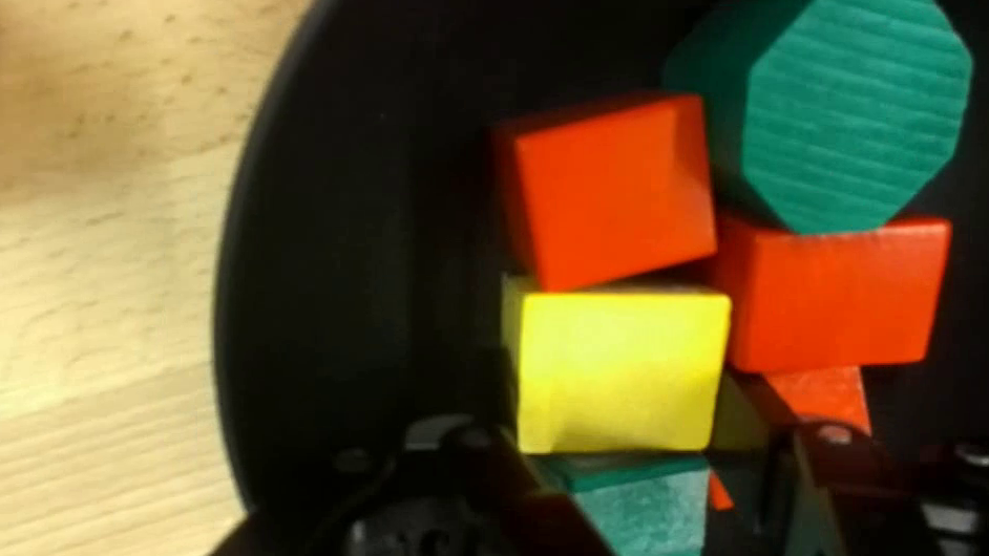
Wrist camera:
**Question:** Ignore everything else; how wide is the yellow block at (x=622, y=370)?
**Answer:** 38 millimeters

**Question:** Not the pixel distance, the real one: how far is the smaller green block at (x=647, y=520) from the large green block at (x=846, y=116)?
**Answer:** 75 millimeters

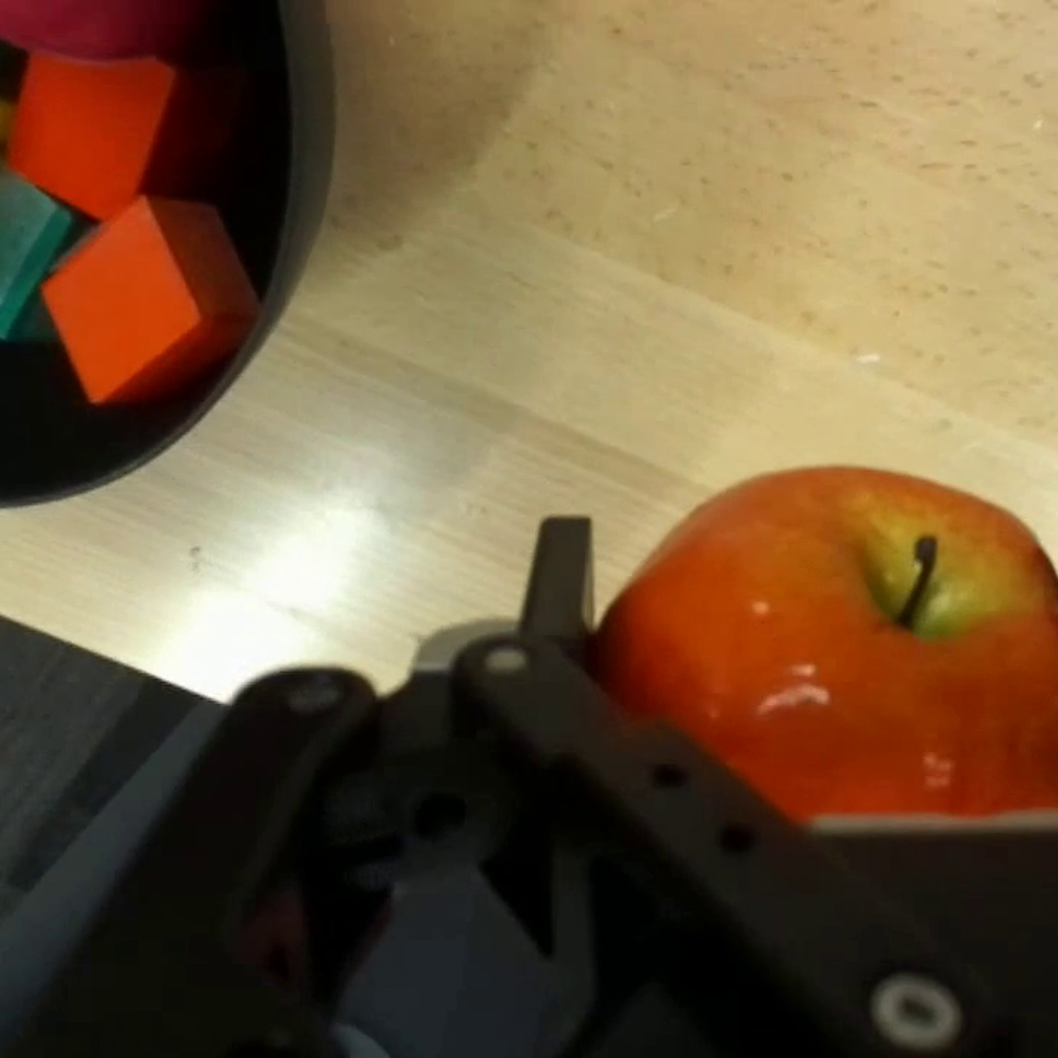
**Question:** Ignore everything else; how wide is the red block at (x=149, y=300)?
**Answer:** 42 millimeters

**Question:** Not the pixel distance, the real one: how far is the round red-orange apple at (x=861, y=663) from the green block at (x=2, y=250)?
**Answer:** 201 millimeters

